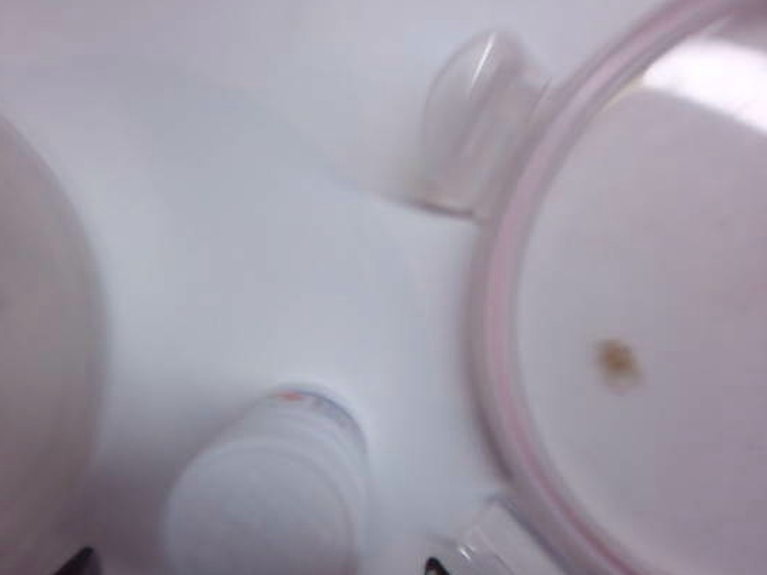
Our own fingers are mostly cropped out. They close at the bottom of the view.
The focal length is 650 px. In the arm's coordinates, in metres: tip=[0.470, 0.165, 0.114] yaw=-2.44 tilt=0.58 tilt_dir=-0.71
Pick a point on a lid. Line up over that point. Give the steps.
Lid: at (623, 330)
Where the gripper would land: (271, 536)
Gap right in the picture ~ 0.074 m
Gap up in the picture ~ 0.033 m
Picture right, in the arm's axes = (cos(yaw), sin(yaw)) = (cos(-2.44), sin(-2.44)) = (-0.764, -0.645)
Picture up, in the arm's axes = (-sin(yaw), cos(yaw)) = (0.645, -0.764)
Move = gap right * picture right + gap up * picture up = 0.074 * (-0.764, -0.645) + 0.033 * (0.645, -0.764) = (-0.035, -0.073) m
Goal = tip + move = (0.470, 0.165) + (-0.035, -0.073) = (0.435, 0.092) m
Distance to move = sqrt((-0.035)**2 + (-0.073)**2) = 0.081 m
Already lined up (within 0.02 m)? 0.081 >= 0.02, so no
